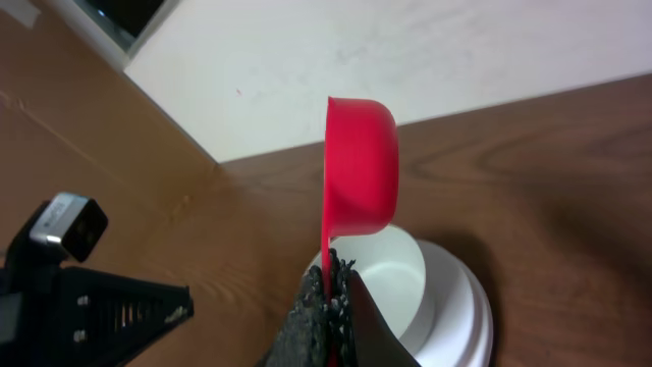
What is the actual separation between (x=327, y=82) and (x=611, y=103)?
1.220 feet

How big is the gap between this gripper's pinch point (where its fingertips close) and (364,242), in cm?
21.2

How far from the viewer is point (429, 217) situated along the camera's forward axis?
14.85 inches

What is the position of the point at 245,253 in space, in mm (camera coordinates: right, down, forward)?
(-132, 121, 561)

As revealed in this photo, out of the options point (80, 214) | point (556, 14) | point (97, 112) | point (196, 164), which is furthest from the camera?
point (196, 164)

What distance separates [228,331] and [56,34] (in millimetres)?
812

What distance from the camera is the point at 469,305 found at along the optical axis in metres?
0.245

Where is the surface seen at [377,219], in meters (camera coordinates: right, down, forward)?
(0.017, 0.012, 0.102)

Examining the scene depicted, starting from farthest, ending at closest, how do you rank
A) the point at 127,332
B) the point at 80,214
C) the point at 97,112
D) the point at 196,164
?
the point at 196,164
the point at 97,112
the point at 80,214
the point at 127,332

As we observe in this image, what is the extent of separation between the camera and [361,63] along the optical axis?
19.52 inches

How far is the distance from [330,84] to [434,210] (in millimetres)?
288

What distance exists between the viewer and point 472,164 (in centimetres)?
39.5

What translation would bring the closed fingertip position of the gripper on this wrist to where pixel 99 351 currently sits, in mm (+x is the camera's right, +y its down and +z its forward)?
(-136, 68, 104)

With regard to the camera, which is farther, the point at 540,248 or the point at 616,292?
the point at 540,248

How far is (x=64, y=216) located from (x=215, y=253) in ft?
1.316

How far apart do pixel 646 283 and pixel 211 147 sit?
0.929 metres

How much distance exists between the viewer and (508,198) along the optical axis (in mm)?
333

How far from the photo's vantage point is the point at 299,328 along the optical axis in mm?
69

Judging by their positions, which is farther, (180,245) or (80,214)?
(180,245)

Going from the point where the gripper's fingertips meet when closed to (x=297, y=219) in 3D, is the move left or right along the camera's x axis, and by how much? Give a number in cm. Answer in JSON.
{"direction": "left", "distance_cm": 3.9}

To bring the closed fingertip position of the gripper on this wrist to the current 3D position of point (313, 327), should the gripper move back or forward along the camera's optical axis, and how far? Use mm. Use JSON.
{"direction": "back", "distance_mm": 26}

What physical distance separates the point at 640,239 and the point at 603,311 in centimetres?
6.5

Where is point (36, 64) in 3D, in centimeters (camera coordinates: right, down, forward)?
(-64.9, -26.5, 74.2)

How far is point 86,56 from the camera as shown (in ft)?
2.647

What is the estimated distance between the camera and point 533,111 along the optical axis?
39.5 centimetres

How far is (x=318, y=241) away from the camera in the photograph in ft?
1.529

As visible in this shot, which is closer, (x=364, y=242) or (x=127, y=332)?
(x=127, y=332)
